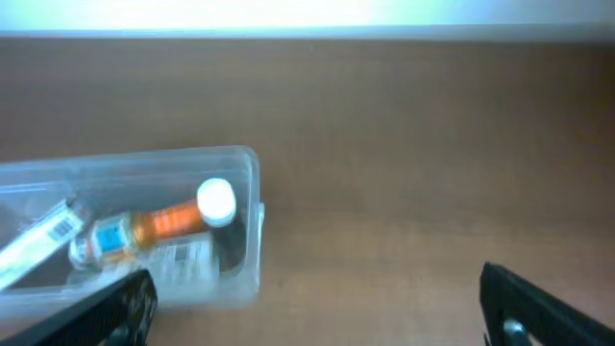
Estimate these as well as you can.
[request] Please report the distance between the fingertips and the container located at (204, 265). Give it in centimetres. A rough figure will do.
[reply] 24 centimetres.
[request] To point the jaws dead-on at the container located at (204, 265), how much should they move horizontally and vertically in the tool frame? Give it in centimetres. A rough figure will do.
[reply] Left: 10 centimetres; down: 14 centimetres.
